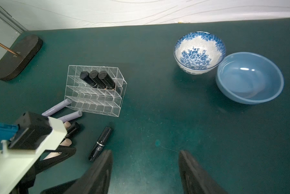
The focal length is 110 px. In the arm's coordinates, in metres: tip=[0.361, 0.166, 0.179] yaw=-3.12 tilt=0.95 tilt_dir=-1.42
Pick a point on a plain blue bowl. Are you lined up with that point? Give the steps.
Plain blue bowl: pixel (249, 79)
Where the gripper would land, going straight down: (156, 156)
Gap right in the picture ≈ 0.238 m
Gap up in the picture ≈ 0.160 m
Picture right, in the arm's axes = (cos(yaw), sin(yaw)) = (cos(-3.12), sin(-3.12)) = (-1.000, -0.022)
Picture up, in the arm's axes = (-sin(yaw), cos(yaw)) = (0.022, -1.000)
Move = gap right · picture right + gap up · picture up = 0.238 · (-1.000, -0.022) + 0.160 · (0.022, -1.000) = (-0.234, -0.165) m
Target = tip + move = (0.361, 0.166) + (-0.234, -0.165) = (0.127, 0.001) m
Distance to move = √((-0.234)² + (-0.165)²) = 0.286 m
Lined up (within 0.02 m)? 0.286 ≥ 0.02, so no
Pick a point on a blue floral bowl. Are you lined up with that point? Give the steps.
Blue floral bowl: pixel (201, 55)
Where the gripper would land, going straight down: (156, 156)
Gap right in the picture ≈ 0.137 m
Gap up in the picture ≈ 0.235 m
Picture right, in the arm's axes = (cos(yaw), sin(yaw)) = (cos(-3.12), sin(-3.12)) = (-1.000, -0.022)
Picture up, in the arm's axes = (-sin(yaw), cos(yaw)) = (0.022, -1.000)
Move = gap right · picture right + gap up · picture up = 0.137 · (-1.000, -0.022) + 0.235 · (0.022, -1.000) = (-0.132, -0.238) m
Target = tip + move = (0.361, 0.166) + (-0.132, -0.238) = (0.229, -0.072) m
Distance to move = √((-0.132)² + (-0.238)²) = 0.272 m
Lined up (within 0.02 m)? 0.272 ≥ 0.02, so no
